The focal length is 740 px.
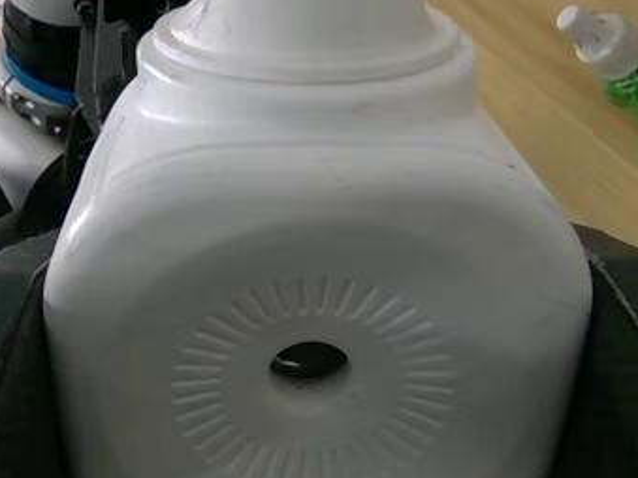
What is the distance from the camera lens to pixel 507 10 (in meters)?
0.591

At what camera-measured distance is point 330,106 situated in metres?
0.070

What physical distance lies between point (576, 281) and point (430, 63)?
2.6cm

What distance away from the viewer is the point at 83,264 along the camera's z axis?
6.8 cm

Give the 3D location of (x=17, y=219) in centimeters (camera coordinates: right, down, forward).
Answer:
(-14.5, -0.8, 34.4)

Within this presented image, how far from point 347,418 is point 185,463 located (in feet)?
0.060

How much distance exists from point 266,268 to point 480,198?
0.068 ft

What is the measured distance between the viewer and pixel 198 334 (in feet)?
0.242

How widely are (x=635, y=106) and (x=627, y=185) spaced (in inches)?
1.78

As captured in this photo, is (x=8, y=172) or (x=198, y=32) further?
(x=8, y=172)

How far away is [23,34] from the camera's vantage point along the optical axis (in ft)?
0.940

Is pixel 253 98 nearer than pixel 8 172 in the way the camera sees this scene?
Yes

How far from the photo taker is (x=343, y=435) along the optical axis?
8.3cm

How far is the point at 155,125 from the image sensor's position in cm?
7.4

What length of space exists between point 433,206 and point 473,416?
26 millimetres

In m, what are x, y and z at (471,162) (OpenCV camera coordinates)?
(0.014, -0.007, 0.070)

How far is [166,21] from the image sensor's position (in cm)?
8.0

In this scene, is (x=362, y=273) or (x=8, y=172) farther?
(x=8, y=172)

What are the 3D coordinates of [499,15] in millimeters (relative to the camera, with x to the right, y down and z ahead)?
(144, -178, 597)

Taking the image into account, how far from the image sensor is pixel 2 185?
1.104 ft
